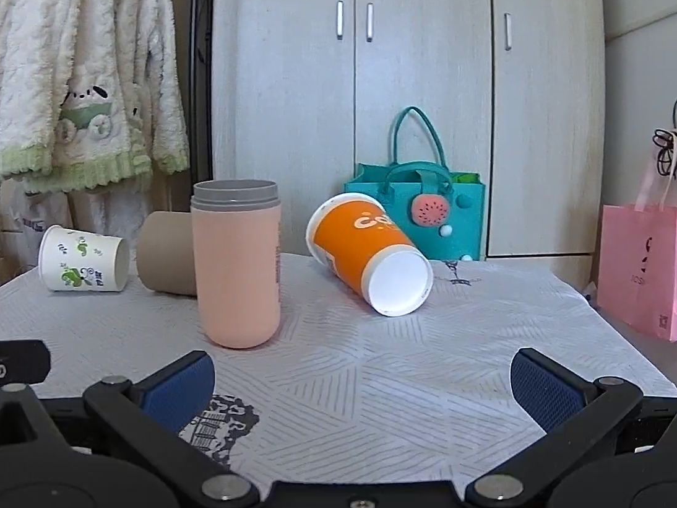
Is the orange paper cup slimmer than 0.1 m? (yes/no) Yes
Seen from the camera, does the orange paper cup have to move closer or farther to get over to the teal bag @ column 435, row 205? farther
